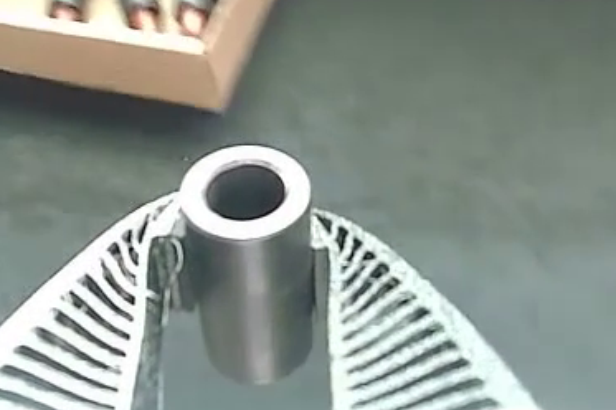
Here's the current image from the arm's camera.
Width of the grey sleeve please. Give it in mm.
21
